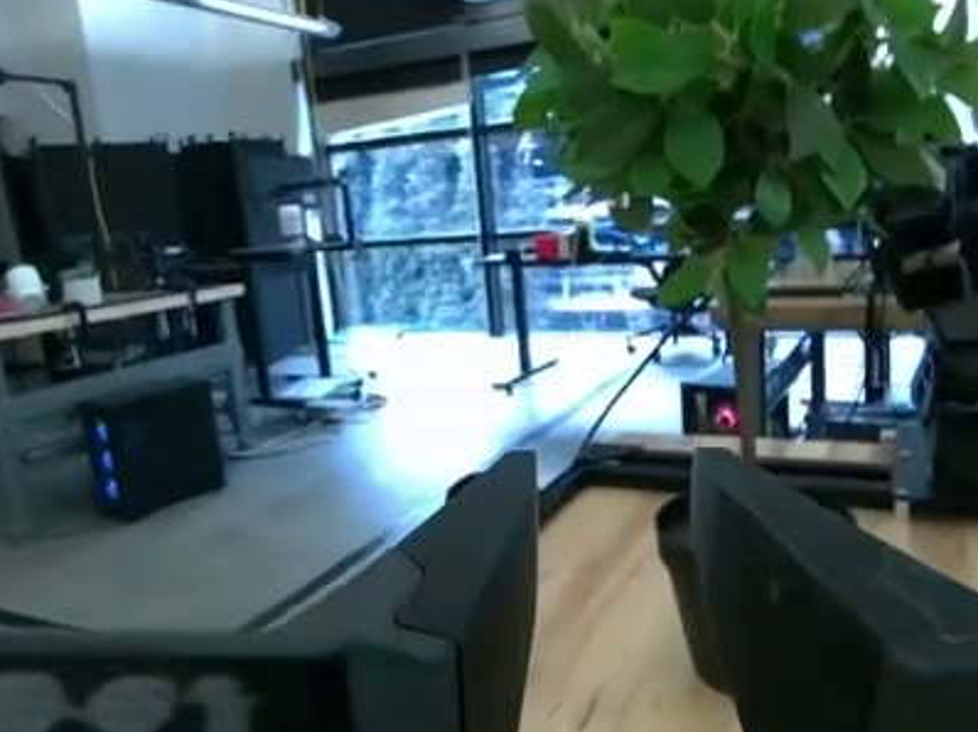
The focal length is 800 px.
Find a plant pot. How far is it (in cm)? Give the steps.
Position in the image: (667, 519)
Opposite edges: (668, 502), (706, 684)
Size in pixels = √((706 − 668)² + (684 − 502)²) = 186 px
True size ≈ 11.4 cm
Distance from the camera = focal length × true size / size in pixels = 800 × 11.4 / 186 = 49.0 cm
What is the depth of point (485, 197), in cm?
523.1
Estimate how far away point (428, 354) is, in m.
5.34
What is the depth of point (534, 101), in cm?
37.6
